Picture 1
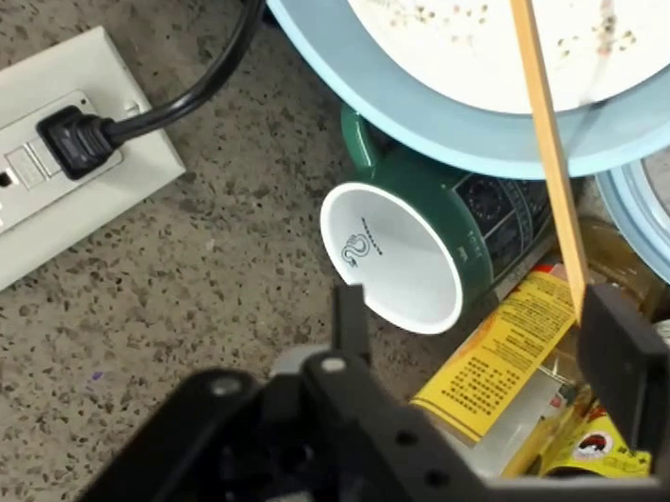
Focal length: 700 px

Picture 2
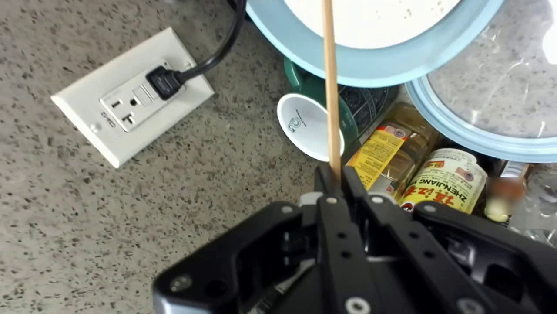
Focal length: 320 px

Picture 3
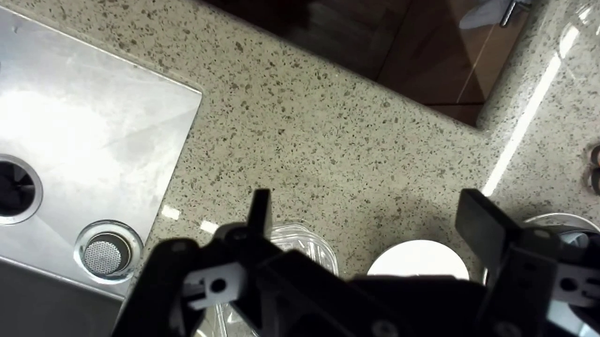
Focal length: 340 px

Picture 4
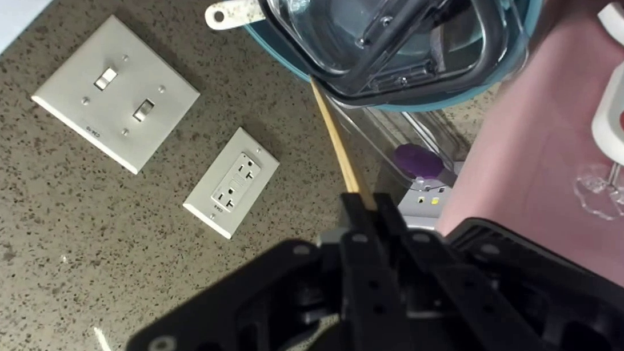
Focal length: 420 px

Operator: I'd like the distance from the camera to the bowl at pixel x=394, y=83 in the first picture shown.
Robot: 30.8 cm
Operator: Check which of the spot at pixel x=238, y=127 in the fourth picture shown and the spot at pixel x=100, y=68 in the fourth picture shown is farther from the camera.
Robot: The spot at pixel x=238, y=127 in the fourth picture shown
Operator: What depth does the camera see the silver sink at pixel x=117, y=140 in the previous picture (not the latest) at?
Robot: 55.0 cm
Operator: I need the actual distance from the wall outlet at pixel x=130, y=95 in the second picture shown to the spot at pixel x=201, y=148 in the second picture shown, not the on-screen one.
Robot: 7.9 cm
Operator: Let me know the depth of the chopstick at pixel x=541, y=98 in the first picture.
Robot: 23.2 cm
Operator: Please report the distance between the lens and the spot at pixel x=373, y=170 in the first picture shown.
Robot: 32.8 cm
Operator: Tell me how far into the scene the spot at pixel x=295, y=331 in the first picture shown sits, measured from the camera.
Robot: 36.5 cm
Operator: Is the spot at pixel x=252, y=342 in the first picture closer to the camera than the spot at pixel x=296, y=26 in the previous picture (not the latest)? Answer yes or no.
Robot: Yes
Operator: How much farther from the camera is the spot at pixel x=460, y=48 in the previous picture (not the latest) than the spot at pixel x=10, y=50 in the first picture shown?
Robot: 37.7 cm
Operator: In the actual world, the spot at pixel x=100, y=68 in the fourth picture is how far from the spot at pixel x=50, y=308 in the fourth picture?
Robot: 23.6 cm
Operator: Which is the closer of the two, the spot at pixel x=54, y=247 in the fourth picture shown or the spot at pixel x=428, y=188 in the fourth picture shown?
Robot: The spot at pixel x=54, y=247 in the fourth picture shown
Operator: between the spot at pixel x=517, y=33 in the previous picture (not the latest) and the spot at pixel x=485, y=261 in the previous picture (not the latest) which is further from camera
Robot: The spot at pixel x=517, y=33 in the previous picture (not the latest)
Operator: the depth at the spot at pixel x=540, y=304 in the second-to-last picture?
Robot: 7.7 cm
